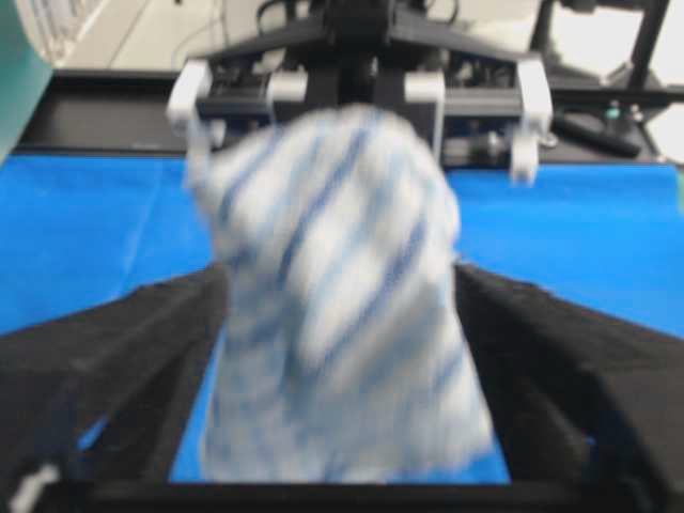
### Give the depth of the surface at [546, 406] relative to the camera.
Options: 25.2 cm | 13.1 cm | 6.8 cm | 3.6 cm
13.1 cm

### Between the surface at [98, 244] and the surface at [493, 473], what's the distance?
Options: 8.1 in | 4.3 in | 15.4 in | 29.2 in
15.4 in

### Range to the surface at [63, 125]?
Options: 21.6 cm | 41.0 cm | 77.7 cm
77.7 cm

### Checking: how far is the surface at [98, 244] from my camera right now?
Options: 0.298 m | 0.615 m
0.615 m

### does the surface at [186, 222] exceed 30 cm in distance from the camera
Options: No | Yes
Yes

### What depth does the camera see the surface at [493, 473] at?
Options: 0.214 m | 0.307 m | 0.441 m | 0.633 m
0.441 m

